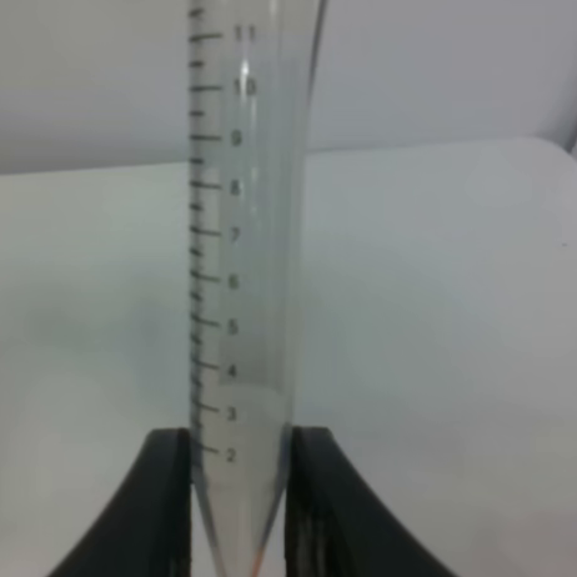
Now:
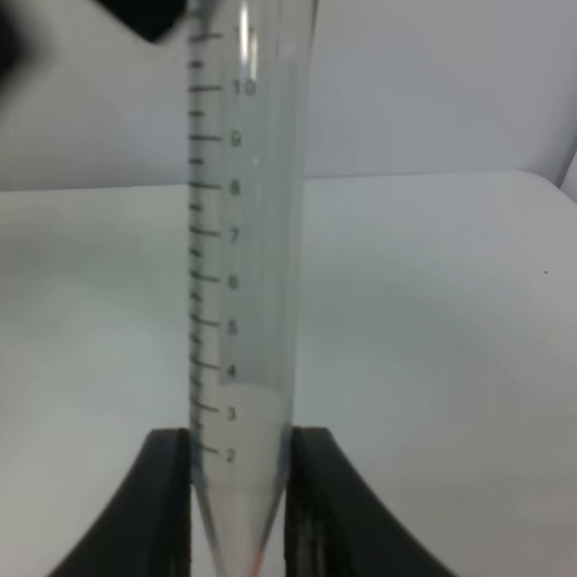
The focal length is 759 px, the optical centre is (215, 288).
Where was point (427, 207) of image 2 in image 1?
[440, 178]
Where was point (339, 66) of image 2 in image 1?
[350, 32]
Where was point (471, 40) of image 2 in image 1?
[486, 2]
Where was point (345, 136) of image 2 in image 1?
[354, 104]
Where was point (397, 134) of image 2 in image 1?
[408, 101]
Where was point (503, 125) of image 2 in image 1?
[515, 89]
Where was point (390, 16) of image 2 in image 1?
out of view
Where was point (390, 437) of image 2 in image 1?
[421, 427]
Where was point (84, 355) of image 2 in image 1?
[101, 349]
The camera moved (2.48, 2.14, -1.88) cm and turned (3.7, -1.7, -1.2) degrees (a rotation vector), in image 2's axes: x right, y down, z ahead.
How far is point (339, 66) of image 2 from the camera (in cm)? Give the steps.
Same point in image 1: (350, 32)
Lens distortion: small
Without the rotation = (350, 32) rotated by (-3.7, 1.7, 1.2) degrees = (375, 87)
Disparity in x = 375 − 339 = 36 px
Pixels from centre = 375 − 215 = 160 px
Depth = (focal length × move right − pixels from centre × move ahead) / disparity = (759 × 2.48 − 160 × (-1.88)) / 36 = (1882.32 − (-300.8)) / 36 = 2183.12 / 36 = 60.6 cm
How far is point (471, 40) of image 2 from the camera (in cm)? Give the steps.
Same point in image 1: (486, 2)
Lens distortion: small
Without the rotation = (486, 2) rotated by (-3.7, 1.7, 1.2) degrees = (511, 60)
Disparity in x = 511 − 471 = 40 px
Pixels from centre = 511 − 215 = 296 px
Depth = (focal length × move right − pixels from centre × move ahead) / disparity = (759 × 2.48 − 296 × (-1.88)) / 40 = (1882.32 − (-556.48)) / 40 = 2438.8 / 40 = 61.0 cm
